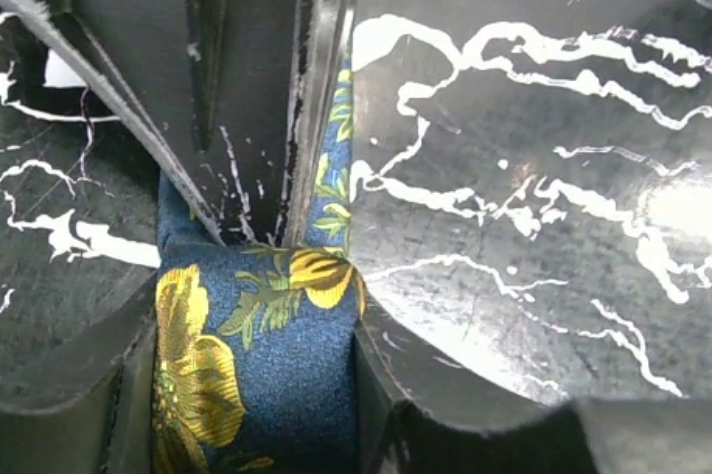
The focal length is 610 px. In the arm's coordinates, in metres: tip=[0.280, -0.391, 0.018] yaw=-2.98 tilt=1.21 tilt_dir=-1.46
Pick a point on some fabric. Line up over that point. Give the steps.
Fabric: pixel (254, 392)
Going straight down, the gripper lands at: (263, 286)
Error right in the picture ≈ -0.006 m
Error up in the picture ≈ -0.027 m
Picture right, in the arm's axes = (cos(yaw), sin(yaw)) = (cos(-2.98), sin(-2.98)) = (-0.987, -0.161)
Picture up, in the arm's axes = (-sin(yaw), cos(yaw)) = (0.161, -0.987)
Move = error right · picture right + error up · picture up = -0.006 · (-0.987, -0.161) + (-0.027) · (0.161, -0.987) = (0.002, 0.028) m
Target = tip + move = (0.280, -0.391) + (0.002, 0.028) = (0.282, -0.363) m
Length of the move = √(0.002² + 0.028²) = 0.028 m
Lined up before moving (within 0.02 m)? 0.028 ≥ 0.02, so no
